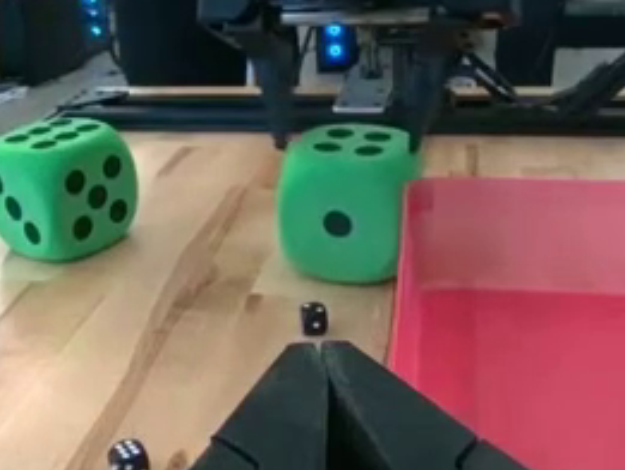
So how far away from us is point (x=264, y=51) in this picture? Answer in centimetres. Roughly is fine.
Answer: 48 centimetres
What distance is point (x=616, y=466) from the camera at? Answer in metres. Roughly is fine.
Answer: 0.33 metres
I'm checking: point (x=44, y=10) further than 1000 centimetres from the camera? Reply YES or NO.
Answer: NO
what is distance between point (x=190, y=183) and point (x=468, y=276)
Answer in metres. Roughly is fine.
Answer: 0.27 metres
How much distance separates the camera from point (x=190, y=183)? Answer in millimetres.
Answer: 648 millimetres
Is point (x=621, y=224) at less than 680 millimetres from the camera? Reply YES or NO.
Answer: YES
